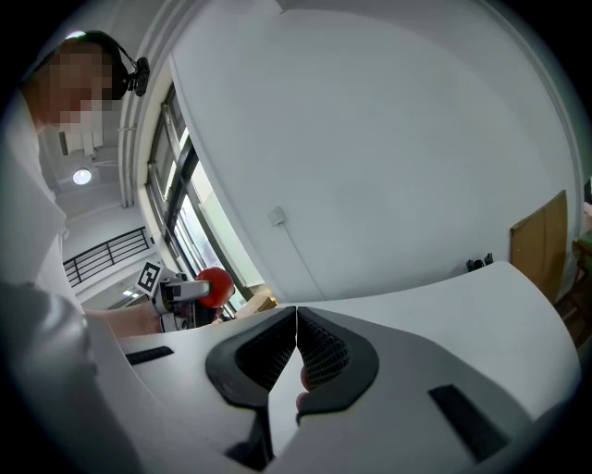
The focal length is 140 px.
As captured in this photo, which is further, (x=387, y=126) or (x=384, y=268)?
(x=384, y=268)

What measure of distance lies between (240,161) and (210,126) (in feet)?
1.431

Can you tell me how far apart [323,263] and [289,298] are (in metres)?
0.396

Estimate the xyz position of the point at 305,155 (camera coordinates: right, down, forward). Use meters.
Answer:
(0.033, -0.362, 0.562)

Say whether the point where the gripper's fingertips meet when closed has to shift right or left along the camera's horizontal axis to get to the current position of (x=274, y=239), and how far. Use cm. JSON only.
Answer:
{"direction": "left", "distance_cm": 13.0}

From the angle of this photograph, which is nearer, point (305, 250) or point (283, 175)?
point (283, 175)

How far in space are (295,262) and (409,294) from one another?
56.3 cm

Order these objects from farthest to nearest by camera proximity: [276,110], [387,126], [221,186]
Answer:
[221,186], [276,110], [387,126]

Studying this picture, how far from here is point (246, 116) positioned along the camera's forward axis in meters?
0.604

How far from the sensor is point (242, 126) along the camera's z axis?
635 mm

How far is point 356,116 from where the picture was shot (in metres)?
0.418

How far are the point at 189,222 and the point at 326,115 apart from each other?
2.289 m

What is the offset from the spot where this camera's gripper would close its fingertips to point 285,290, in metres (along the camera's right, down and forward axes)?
(-0.079, 0.298, 0.795)

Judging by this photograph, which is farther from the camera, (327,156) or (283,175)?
(283,175)

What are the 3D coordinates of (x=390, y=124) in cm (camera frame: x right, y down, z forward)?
(34.2, -41.9, 37.7)

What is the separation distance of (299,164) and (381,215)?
0.415m

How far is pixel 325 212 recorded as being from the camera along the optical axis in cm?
61.5

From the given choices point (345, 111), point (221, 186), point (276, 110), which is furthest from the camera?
point (221, 186)

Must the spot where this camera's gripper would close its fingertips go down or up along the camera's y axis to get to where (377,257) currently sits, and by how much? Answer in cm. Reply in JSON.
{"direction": "down", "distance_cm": 3.6}

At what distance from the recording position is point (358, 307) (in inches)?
19.33

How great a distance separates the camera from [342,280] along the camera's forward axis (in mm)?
690

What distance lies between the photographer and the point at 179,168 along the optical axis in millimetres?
1429

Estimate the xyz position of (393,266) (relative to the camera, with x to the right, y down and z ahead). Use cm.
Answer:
(42.5, 12.7, 54.9)

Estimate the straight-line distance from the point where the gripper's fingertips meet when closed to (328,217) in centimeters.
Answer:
54.7

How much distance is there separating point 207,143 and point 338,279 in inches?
48.74

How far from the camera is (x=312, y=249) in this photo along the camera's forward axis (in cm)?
70.8

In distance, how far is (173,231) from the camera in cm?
229.7
